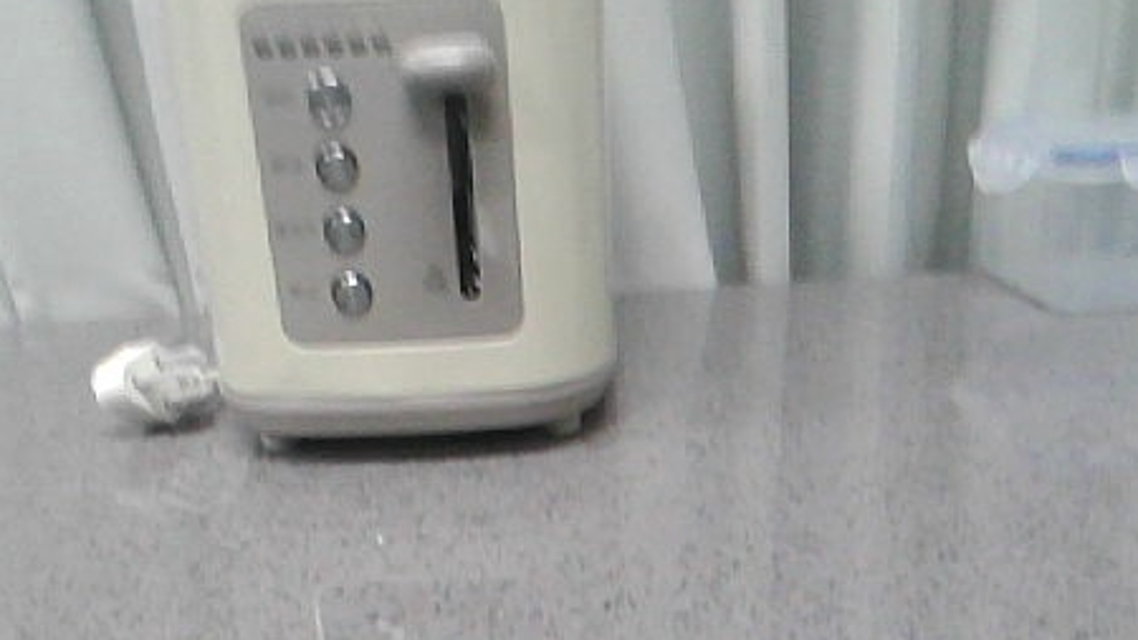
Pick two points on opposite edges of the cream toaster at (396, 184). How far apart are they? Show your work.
True span ≈ 14.3 cm
Endpoints: (187, 193), (604, 176)
Span in pixels = √((604 − 187)² + (193 − 176)²) = 417 px
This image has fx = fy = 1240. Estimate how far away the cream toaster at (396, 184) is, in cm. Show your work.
Depth = focal length × true span ÷ span in pixels = 1240 × 14.3 ÷ 417 = 42.5 cm
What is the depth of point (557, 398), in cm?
44.6
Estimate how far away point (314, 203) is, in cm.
41.2
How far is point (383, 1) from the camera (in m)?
0.388
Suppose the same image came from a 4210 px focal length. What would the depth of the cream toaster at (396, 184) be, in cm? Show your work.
Depth = focal length × true span ÷ span in pixels = 4210 × 14.3 ÷ 417 = 144.4 cm
